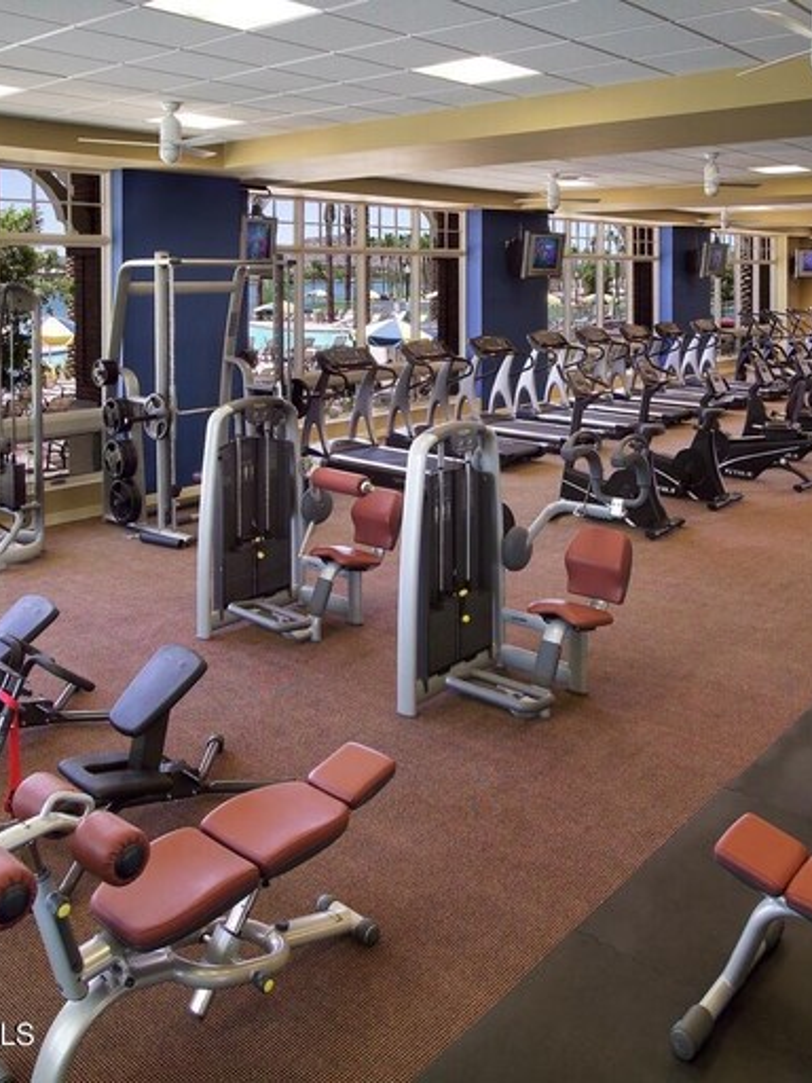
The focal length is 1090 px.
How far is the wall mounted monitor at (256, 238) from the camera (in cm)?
827.3
